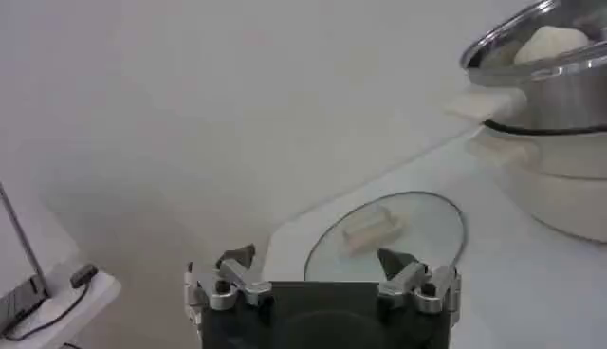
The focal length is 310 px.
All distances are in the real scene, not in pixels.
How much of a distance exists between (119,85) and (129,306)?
0.709m

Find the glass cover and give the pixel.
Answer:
[390, 237]

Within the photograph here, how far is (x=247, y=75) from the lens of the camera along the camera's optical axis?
2.231 feet

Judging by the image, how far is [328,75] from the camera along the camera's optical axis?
667 millimetres

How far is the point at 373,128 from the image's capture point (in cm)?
70.6

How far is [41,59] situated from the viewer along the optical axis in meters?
0.699

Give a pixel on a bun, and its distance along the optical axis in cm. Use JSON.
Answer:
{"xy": [550, 43], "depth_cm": 37.8}

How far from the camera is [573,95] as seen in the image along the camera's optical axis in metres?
0.257

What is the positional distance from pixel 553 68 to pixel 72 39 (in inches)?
33.44

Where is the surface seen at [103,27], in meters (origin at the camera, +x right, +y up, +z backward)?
(-0.422, 0.316, -0.663)

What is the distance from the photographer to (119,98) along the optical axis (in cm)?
72.3

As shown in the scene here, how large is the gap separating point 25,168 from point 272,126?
67.1 centimetres

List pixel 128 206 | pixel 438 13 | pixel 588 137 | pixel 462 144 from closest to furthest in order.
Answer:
1. pixel 588 137
2. pixel 438 13
3. pixel 462 144
4. pixel 128 206

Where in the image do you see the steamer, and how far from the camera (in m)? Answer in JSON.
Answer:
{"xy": [550, 86], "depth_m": 0.265}

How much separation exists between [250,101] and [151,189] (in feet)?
1.191

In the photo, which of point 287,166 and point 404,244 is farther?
point 287,166

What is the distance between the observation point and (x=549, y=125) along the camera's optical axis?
0.286 metres

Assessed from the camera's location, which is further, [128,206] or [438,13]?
[128,206]

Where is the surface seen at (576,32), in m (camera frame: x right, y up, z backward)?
(0.333, 0.172, -0.378)

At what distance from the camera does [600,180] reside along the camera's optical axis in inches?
11.19
